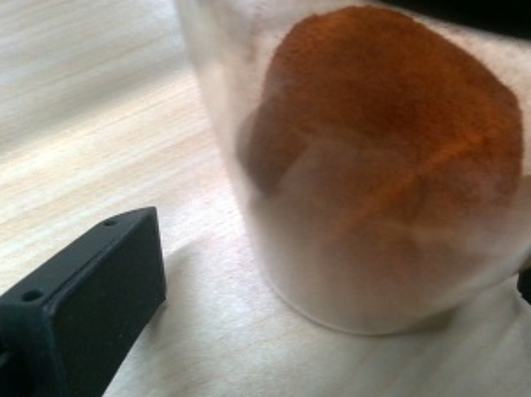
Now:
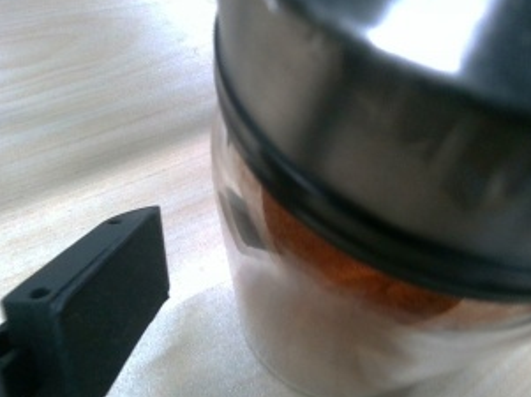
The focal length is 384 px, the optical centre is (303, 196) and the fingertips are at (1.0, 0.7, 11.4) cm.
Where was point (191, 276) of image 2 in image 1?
[196, 211]
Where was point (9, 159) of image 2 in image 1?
out of view
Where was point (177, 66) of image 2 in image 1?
out of view
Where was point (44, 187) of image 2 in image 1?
[34, 128]
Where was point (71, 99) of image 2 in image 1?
[55, 35]
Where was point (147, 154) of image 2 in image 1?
[141, 87]
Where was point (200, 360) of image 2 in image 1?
[212, 298]
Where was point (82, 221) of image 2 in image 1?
[76, 161]
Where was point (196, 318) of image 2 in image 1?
[205, 255]
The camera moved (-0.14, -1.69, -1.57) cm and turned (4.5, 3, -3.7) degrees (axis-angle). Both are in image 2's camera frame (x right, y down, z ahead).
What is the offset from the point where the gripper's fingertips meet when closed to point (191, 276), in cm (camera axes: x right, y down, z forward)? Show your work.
In image 1: (196, 211)
Lens distortion: small
With the camera's turn undone = (196, 211) rotated by (-4.5, -3, 3.7) degrees = (172, 234)
Parallax in y = 234 - 276 = -42 px
Pixels from centre = 234 - 196 = 38 px
Depth = (focal length · move down - pixels from centre · move ahead) / parallax = (384 · (-1.69) - 38 · (-1.57)) / (-42) = (-648.96 - (-59.66)) / (-42) = -589.3 / (-42) = 14.0 cm
Right of the camera = (x - centre x) · depth / focal length = (191 - 303) · 14.0 / 384 = -4.1 cm
Down from the camera = (y - centre y) · depth / focal length = (276 - 196) · 14.0 / 384 = 2.9 cm
Offset = (right, down, depth) - fingertips = (-4.1, 2.9, 14.0) - (1.0, 0.7, 11.4) = (-5.1, 2.2, 2.6) cm
Between the fingers? no
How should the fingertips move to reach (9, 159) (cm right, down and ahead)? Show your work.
In image 1: out of view, so can't triangulate
Depth by eye ≈ 15.3 cm
Right of the camera = (x - centre x) · depth / focal length = (9 - 303) · 15.3 / 384 = -11.7 cm
Down from the camera = (y - centre y) · depth / focal length = (159 - 196) · 15.3 / 384 = -1.5 cm
Offset = (right, down, depth) - fingertips = (-11.7, -1.5, 15.3) - (1.0, 0.7, 11.4) = (-12.7, -2.2, 3.9) cm
Between the fingers? no
